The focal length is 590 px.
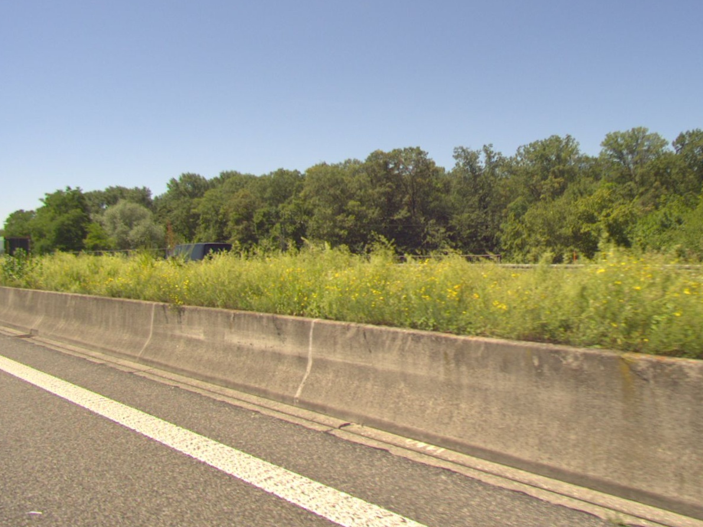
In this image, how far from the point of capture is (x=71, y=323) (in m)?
11.2

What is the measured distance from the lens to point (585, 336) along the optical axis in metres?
4.22

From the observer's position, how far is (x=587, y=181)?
112ft

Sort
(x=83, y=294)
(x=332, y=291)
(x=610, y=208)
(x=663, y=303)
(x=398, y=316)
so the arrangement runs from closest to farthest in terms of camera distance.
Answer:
(x=663, y=303)
(x=398, y=316)
(x=332, y=291)
(x=83, y=294)
(x=610, y=208)

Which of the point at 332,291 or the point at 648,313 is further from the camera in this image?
the point at 332,291

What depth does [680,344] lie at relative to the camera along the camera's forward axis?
3598mm

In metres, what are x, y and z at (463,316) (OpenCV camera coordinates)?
(0.95, 0.43, 4.89)

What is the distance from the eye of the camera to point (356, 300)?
21.2ft

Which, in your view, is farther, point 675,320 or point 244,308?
point 244,308

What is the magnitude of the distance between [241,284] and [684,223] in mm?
25930

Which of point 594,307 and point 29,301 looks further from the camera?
point 29,301

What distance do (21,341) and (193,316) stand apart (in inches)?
223

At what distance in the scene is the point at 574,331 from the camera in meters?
4.30

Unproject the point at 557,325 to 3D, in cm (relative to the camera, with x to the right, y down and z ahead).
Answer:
(153, 45, 425)

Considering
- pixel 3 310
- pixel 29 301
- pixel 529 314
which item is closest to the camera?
pixel 529 314

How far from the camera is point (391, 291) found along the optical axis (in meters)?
6.24

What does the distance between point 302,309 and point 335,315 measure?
376 mm

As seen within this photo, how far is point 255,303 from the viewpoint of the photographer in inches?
296

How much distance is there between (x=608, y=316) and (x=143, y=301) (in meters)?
7.03

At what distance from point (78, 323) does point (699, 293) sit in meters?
10.1

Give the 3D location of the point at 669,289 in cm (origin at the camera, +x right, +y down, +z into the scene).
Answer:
(241, 19, 425)

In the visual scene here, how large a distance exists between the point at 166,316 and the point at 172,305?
20cm

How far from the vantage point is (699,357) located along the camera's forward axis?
361 cm
